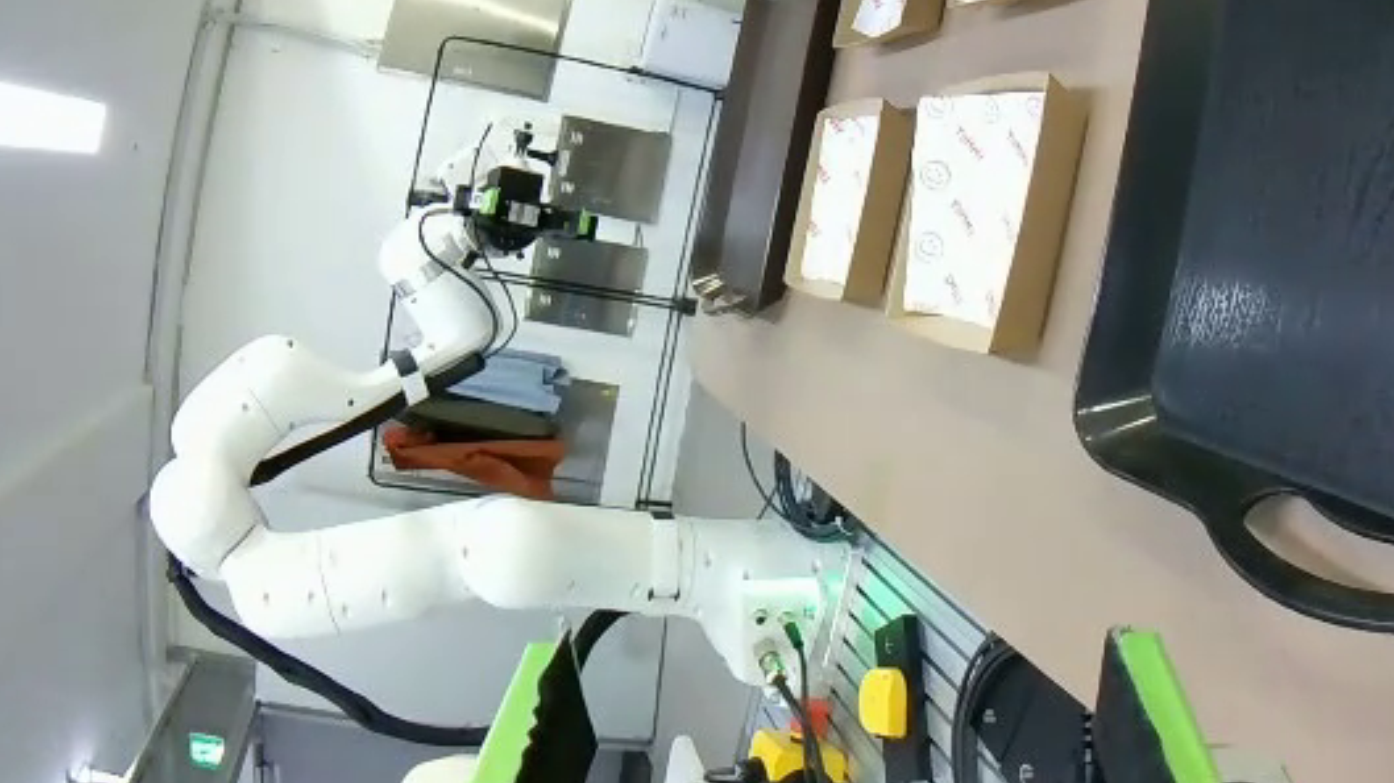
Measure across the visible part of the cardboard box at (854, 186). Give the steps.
True size: about 14.7 cm
Opposite edges: (832, 300), (871, 101)
Size in pixels = sqrt((871 - 832)^2 + (300 - 101)^2) = 203 px
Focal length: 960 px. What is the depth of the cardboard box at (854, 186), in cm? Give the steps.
Distance from the camera = focal length * true size / size in pixels = 960 * 14.7 / 203 = 69.5 cm
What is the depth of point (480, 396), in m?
3.963
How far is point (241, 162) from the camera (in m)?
3.535
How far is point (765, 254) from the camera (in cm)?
84.0
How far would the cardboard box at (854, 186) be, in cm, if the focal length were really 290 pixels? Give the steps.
Distance from the camera = focal length * true size / size in pixels = 290 * 14.7 / 203 = 21.0 cm
